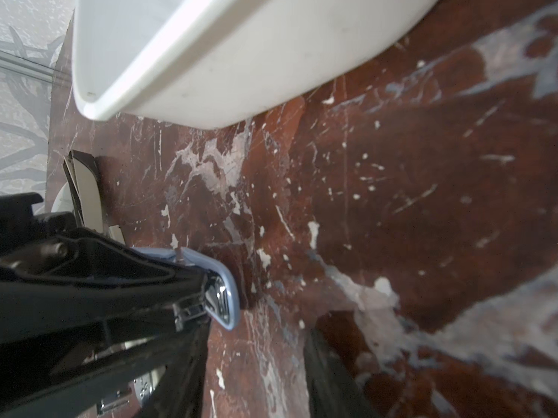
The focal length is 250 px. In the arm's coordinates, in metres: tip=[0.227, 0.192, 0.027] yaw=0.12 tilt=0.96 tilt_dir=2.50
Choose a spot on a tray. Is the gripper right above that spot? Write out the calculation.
Tray: pixel (290, 45)
Spot straight below the gripper: (282, 325)
Gap right in the picture ~ 0.034 m
Gap up in the picture ~ 0.084 m
Picture right, in the arm's axes = (cos(yaw), sin(yaw)) = (cos(0.12), sin(0.12)) = (0.993, 0.120)
Picture up, in the arm's axes = (-sin(yaw), cos(yaw)) = (-0.120, 0.993)
Move = gap right * picture right + gap up * picture up = 0.034 * (0.993, 0.120) + 0.084 * (-0.120, 0.993) = (0.024, 0.087) m
Goal = tip + move = (0.227, 0.192) + (0.024, 0.087) = (0.251, 0.279) m
Length of the move = sqrt(0.024**2 + 0.087**2) = 0.090 m
Lined up (within 0.02 m)? 0.090 >= 0.02, so no
